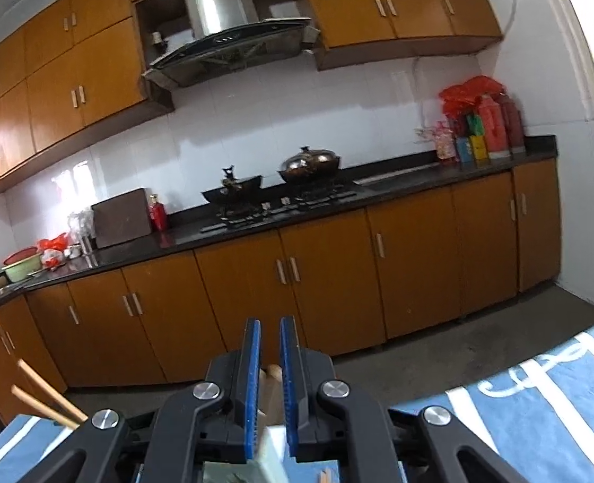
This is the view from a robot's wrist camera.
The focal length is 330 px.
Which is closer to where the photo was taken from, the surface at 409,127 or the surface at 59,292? the surface at 59,292
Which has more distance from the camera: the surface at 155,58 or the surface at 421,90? the surface at 421,90
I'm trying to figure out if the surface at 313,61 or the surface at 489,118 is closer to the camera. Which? the surface at 489,118
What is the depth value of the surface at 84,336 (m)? 1.47 m
